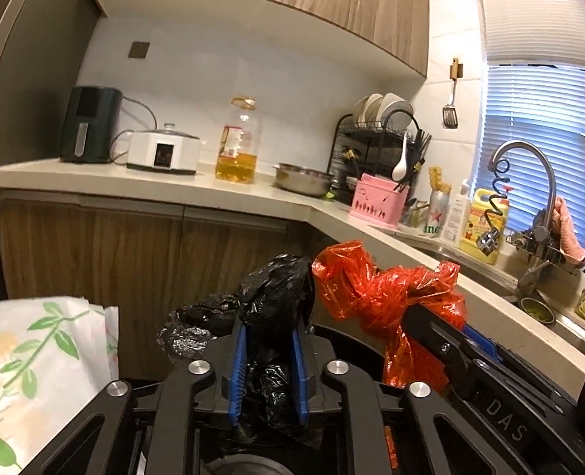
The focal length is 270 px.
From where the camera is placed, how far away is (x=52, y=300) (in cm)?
28.0

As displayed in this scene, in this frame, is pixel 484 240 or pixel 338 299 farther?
pixel 484 240

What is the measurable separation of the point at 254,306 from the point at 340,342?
8.55 inches

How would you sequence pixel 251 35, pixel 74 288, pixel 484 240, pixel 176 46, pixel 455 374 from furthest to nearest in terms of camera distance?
pixel 251 35 > pixel 176 46 > pixel 74 288 > pixel 484 240 > pixel 455 374

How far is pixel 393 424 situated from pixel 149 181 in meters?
0.664

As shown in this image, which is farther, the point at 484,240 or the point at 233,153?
the point at 233,153

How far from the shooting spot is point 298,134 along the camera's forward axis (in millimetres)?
1250

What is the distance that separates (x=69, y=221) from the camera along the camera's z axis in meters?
0.523

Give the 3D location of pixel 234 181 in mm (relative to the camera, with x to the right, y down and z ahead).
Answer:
(-214, -210, 977)

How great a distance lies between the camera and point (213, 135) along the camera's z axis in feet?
3.596

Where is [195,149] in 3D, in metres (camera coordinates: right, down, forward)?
(-0.335, -0.313, 0.867)

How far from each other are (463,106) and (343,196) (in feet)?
2.336

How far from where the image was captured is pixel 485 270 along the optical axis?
0.654 metres

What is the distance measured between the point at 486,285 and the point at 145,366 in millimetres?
1109

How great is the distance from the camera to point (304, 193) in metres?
1.098

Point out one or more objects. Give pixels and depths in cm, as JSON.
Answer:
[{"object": "crumpled black bag", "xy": [273, 297], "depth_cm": 10.8}]

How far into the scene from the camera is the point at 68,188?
19.28 inches

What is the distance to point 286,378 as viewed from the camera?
0.099 meters
